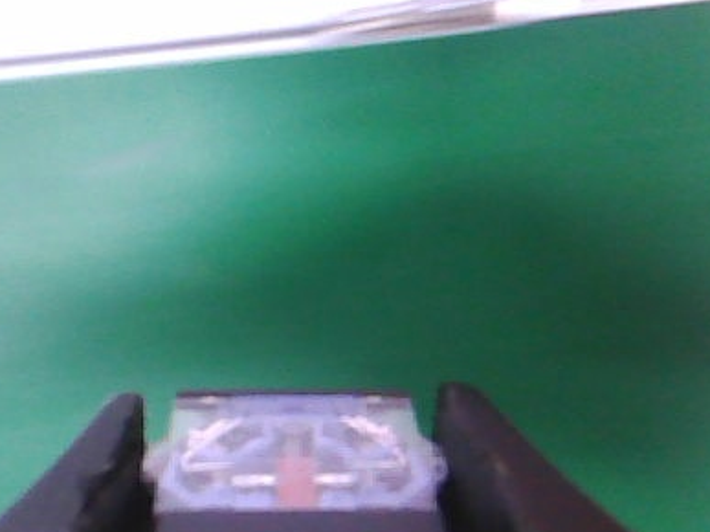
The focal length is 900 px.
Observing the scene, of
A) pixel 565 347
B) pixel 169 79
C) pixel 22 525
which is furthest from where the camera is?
pixel 565 347

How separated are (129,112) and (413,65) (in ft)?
0.18

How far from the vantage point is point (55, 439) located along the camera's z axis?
0.18 m

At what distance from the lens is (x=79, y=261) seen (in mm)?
172

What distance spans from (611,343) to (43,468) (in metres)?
0.12

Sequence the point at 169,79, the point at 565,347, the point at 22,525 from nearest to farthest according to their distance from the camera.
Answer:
1. the point at 22,525
2. the point at 169,79
3. the point at 565,347

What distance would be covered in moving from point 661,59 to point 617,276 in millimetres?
42

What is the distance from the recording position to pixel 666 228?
0.595 feet

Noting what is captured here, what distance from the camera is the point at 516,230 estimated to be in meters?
0.18

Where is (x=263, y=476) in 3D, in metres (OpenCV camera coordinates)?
(-0.010, 0.023, 0.099)

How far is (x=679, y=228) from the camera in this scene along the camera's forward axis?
0.18 meters

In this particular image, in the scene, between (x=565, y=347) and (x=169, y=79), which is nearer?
(x=169, y=79)

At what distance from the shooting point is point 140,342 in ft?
0.58

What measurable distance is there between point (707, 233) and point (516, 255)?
0.122 feet

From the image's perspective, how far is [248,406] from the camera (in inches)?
4.25

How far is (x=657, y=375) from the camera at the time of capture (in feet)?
0.62

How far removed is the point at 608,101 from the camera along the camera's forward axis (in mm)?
173

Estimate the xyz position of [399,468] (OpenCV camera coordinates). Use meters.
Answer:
(0.005, 0.022, 0.101)

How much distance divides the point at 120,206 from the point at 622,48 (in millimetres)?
99

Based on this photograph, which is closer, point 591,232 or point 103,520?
point 103,520

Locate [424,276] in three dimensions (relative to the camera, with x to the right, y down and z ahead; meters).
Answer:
(0.014, 0.002, 0.180)

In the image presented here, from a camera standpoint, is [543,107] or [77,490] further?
[543,107]

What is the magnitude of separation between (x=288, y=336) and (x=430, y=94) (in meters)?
0.06
